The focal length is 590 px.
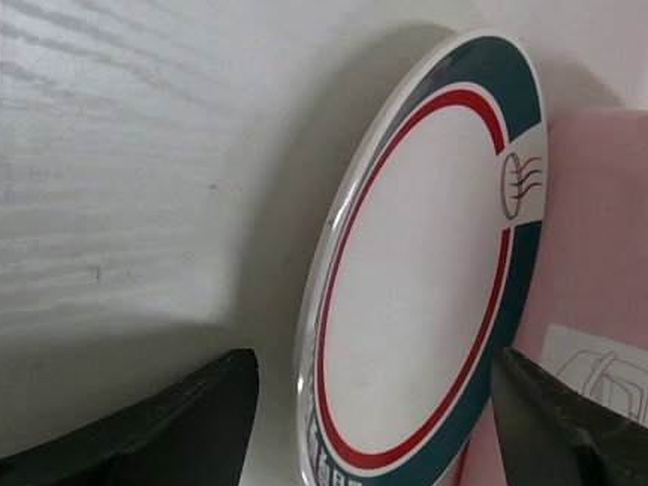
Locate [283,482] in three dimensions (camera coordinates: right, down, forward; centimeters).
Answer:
(-1.2, 7.3, 17.4)

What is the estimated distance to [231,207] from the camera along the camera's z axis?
0.133m

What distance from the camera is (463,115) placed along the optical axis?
0.657ft

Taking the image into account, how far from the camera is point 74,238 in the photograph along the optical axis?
0.106 metres

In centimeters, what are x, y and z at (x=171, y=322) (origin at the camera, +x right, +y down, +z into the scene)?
(-3.2, 1.7, 12.7)

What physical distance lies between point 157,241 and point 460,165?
0.125 meters

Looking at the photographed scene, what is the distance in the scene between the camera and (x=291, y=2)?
0.134m

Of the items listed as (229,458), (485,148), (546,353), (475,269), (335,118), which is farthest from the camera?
(546,353)

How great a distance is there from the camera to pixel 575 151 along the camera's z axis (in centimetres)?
26.9

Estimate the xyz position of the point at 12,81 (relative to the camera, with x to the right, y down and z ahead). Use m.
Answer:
(-0.045, -0.023, 0.093)

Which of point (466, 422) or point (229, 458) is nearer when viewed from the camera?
point (229, 458)

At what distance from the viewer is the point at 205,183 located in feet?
0.413

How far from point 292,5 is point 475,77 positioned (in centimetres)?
8.1

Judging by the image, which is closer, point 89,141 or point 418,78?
point 89,141

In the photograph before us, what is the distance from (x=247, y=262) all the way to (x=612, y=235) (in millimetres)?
188

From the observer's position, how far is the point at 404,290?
0.200 m

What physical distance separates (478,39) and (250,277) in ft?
0.317

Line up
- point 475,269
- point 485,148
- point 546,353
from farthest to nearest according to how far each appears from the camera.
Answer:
point 546,353 > point 475,269 > point 485,148

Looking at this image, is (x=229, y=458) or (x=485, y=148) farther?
(x=485, y=148)

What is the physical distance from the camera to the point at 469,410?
0.261 metres

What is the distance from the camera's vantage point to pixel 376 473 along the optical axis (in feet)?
0.681
